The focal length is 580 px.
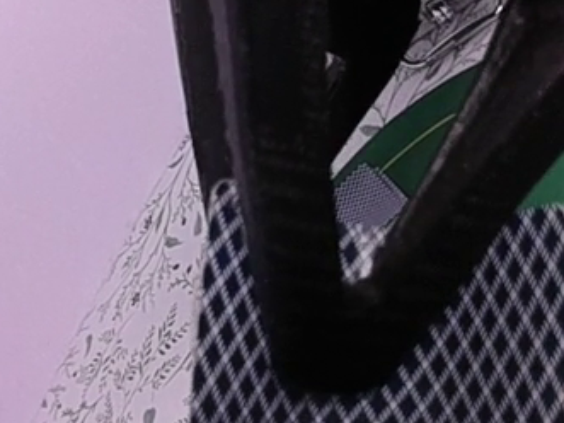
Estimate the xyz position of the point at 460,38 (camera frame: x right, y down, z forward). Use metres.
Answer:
(0.141, -0.138, 0.433)

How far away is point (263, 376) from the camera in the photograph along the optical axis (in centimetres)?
6.9

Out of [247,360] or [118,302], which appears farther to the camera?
[118,302]

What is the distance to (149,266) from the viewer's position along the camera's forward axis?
1.961 ft

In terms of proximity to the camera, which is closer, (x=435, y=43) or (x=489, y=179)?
(x=489, y=179)

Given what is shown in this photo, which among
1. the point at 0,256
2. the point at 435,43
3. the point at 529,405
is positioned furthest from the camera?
the point at 0,256

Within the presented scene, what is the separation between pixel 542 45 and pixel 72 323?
0.66 meters

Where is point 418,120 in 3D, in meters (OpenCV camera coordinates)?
(0.102, -0.069, 0.426)

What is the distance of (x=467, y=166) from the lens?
0.07m

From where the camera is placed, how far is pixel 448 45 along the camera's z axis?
0.44 metres

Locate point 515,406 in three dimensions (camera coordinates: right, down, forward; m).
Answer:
(0.026, 0.023, 0.061)

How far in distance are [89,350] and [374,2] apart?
1.870 ft

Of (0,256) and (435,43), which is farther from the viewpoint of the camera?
(0,256)

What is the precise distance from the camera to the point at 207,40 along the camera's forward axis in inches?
4.98

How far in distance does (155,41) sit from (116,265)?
254mm

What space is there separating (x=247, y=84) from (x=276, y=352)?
0.03 m

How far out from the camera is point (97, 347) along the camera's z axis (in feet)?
1.96

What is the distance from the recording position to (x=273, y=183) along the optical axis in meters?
0.06

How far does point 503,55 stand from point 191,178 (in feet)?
1.84

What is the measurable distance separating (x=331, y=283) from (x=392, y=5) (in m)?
0.09

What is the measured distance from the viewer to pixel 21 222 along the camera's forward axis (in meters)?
0.58

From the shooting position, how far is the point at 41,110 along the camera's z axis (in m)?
0.57

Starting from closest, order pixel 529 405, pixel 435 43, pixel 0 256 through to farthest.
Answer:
pixel 529 405 < pixel 435 43 < pixel 0 256
